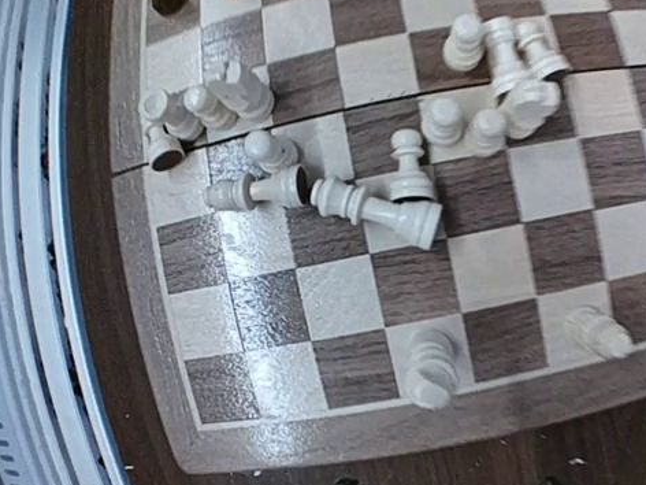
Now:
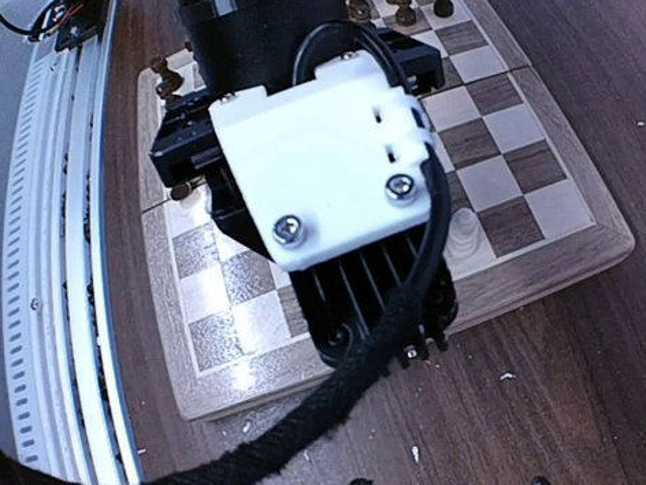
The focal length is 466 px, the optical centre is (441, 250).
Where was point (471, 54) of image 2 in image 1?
[640, 17]
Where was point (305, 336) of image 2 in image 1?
[349, 411]
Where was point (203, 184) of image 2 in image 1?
[202, 149]
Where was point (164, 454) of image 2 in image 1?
[157, 477]
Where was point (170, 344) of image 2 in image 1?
[160, 380]
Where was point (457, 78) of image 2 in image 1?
[617, 55]
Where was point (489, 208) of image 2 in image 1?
[625, 278]
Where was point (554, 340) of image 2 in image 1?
[638, 429]
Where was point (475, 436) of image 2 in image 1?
out of view
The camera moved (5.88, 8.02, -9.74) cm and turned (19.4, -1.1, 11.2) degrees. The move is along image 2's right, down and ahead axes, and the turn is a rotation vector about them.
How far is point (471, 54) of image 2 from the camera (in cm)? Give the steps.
Match in image 1: (640, 17)
Lens distortion: too large to triangulate
Depth by eye ≈ 30.6 cm
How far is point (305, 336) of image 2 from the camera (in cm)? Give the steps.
Match in image 1: (349, 411)
Lens distortion: too large to triangulate
Depth by eye ≈ 24.5 cm
